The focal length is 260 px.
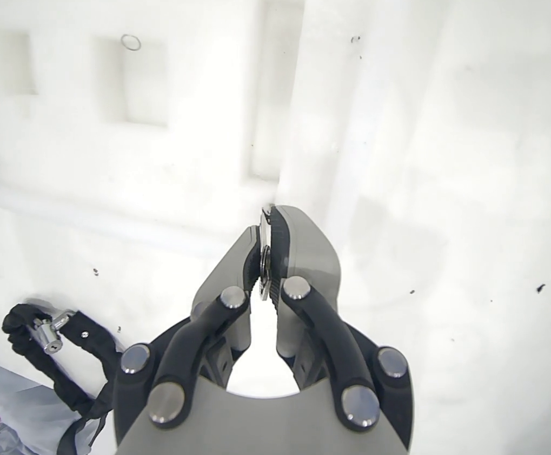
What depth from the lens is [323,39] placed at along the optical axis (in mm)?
123

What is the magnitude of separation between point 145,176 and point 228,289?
0.405 ft

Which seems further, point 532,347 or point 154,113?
point 532,347

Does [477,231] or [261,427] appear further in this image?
[477,231]

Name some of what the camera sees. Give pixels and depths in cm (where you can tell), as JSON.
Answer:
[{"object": "key", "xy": [262, 263], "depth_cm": 11.6}, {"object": "small ring", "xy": [131, 43]}]

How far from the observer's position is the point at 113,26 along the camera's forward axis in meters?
0.14

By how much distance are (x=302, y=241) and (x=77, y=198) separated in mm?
184

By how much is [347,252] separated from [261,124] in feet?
0.39

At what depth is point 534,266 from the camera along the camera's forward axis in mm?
177

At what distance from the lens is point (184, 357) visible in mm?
68

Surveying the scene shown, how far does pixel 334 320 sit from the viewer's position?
0.256 ft

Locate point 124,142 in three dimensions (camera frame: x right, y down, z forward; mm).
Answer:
(-101, -56, 167)

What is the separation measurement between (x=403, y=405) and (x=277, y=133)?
5.28 inches

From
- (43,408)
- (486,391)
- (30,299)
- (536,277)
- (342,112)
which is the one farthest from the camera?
(43,408)

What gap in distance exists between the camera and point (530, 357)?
208 mm

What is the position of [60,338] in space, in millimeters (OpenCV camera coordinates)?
(-251, 129, 286)

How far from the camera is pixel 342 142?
13.9 cm

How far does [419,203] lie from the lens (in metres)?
0.18
